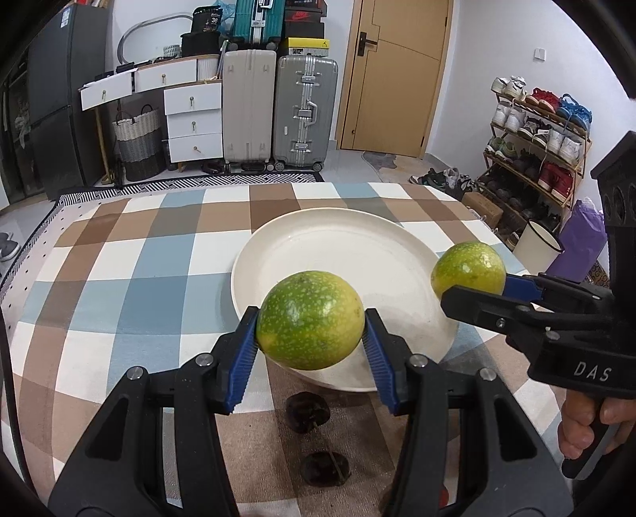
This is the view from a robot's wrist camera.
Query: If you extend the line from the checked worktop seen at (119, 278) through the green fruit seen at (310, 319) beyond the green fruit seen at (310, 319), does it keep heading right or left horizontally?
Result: Right
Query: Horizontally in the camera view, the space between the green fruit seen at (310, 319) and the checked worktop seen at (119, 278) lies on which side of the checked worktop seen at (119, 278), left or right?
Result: Right
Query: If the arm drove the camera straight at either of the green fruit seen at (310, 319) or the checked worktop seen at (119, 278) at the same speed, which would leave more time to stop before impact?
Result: The checked worktop
